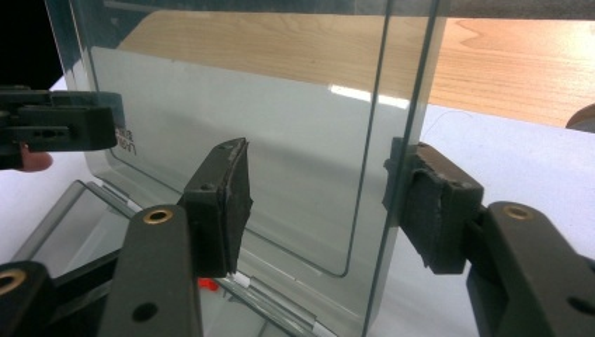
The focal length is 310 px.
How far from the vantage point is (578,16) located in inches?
7.84

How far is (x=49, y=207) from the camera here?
268mm

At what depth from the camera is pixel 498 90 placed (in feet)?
0.626

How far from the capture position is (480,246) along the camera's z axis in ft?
0.223

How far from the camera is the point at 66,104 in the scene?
0.189 meters

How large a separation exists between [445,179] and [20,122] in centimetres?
19.5

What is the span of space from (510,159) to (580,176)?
26mm

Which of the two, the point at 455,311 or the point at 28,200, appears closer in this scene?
the point at 455,311

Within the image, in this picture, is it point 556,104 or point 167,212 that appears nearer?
point 167,212

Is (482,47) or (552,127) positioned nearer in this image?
(552,127)

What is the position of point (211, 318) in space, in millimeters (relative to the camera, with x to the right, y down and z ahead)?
(-46, 80, 161)

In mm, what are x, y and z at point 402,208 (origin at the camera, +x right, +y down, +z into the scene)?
(31, 12, 90)

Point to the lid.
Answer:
(281,106)

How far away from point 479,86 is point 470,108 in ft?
0.063

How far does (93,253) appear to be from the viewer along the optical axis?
6.53 inches

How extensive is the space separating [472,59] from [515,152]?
93 millimetres

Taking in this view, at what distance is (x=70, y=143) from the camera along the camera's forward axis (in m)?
0.161

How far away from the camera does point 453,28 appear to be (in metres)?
0.229
